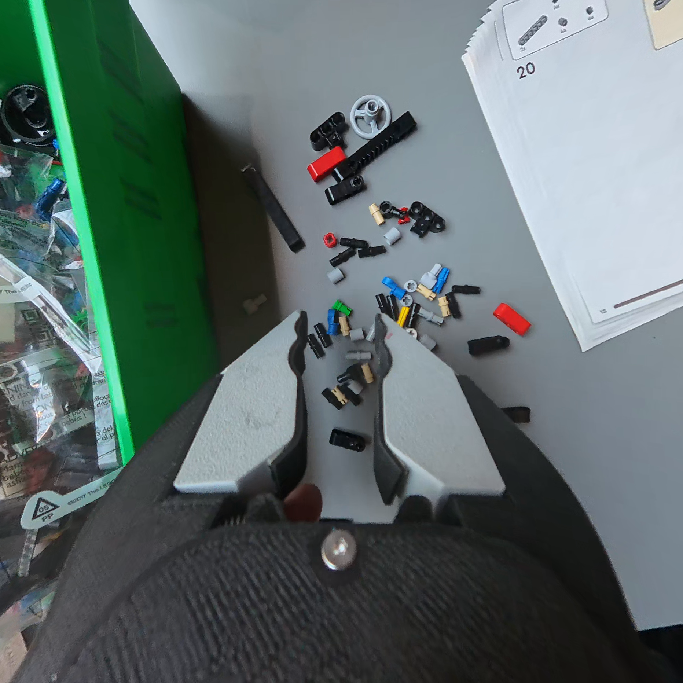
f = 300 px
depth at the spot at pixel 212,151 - 179 mm.
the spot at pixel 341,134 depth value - 176 mm.
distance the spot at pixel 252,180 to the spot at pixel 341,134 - 60 mm.
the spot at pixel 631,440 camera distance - 194 mm.
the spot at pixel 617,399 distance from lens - 191 mm.
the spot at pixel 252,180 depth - 175 mm.
